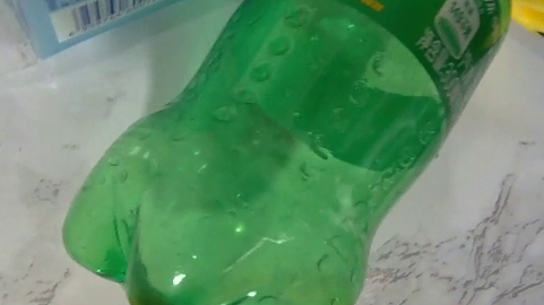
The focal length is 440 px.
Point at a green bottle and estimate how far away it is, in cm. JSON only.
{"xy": [233, 209], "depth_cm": 8.1}
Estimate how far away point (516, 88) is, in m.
0.174
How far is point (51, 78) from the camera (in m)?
0.126
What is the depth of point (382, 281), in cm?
15.1
